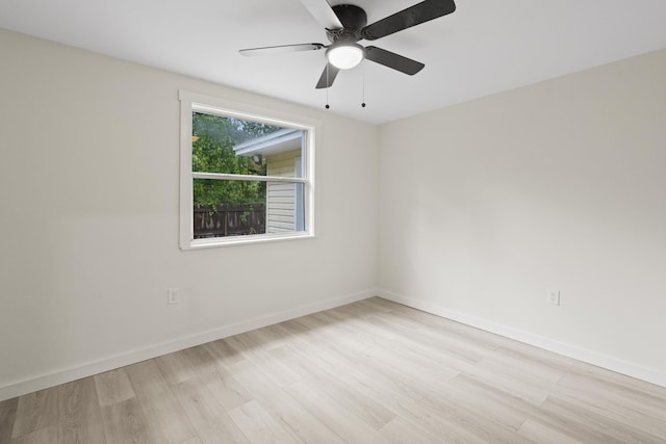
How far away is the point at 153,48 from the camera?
7.29ft

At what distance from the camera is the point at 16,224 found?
2025 millimetres

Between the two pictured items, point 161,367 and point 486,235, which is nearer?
point 161,367

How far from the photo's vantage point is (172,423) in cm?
179

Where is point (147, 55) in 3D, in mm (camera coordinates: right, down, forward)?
(-1391, -1246, 2326)

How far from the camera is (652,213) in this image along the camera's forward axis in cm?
225

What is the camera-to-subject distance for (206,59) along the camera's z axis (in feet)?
7.84

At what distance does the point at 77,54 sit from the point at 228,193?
58.4 inches

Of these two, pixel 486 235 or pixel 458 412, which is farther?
pixel 486 235

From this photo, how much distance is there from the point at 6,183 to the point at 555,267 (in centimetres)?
415

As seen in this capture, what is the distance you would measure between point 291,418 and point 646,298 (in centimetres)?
265

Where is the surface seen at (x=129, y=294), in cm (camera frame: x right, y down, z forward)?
(-159, 57, 243)

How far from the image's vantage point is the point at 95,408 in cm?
192

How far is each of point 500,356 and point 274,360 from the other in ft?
6.23

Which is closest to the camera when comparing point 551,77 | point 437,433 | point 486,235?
point 437,433

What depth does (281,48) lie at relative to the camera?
1.88 meters

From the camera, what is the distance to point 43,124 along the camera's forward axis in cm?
210

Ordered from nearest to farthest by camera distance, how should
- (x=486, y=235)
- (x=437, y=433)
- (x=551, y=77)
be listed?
(x=437, y=433) < (x=551, y=77) < (x=486, y=235)

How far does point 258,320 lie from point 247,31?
2521 mm

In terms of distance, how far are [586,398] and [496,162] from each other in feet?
6.69

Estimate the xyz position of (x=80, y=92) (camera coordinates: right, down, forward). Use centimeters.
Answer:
(-181, -93, 223)

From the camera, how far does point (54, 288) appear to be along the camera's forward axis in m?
2.15

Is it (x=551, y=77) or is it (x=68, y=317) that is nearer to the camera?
(x=68, y=317)
